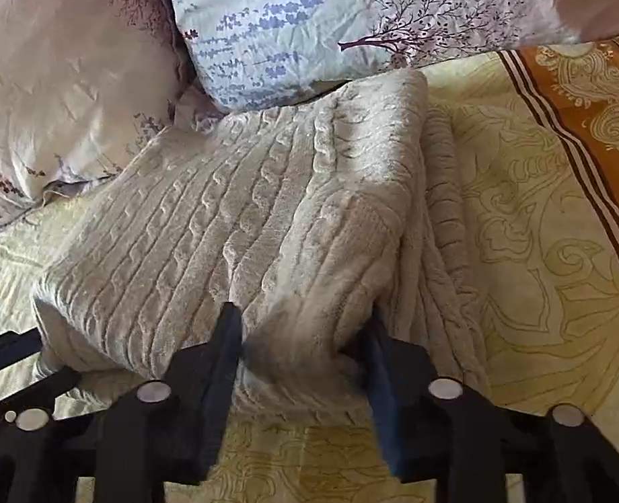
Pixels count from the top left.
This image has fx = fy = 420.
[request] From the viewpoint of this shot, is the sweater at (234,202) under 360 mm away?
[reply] yes
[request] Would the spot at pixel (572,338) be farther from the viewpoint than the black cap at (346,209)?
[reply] can't see any black cap
